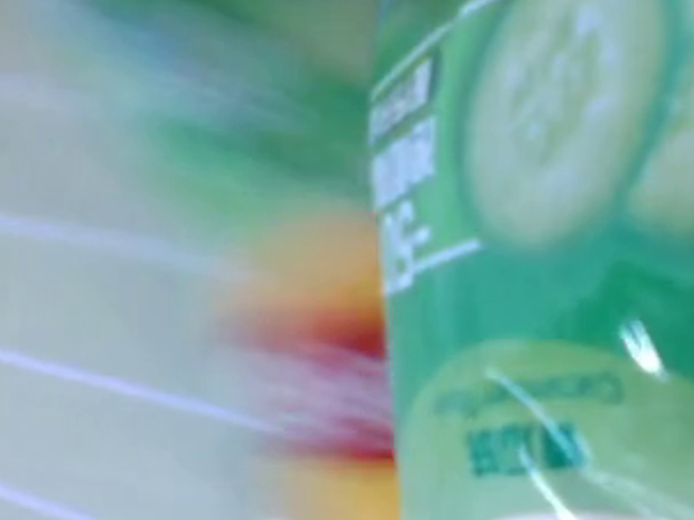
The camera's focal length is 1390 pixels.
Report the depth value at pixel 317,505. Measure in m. 0.364
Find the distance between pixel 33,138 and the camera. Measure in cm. 44.5
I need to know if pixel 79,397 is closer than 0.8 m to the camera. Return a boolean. true
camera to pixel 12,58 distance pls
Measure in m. 0.453
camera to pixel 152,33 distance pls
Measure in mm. 417
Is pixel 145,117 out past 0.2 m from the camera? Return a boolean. true
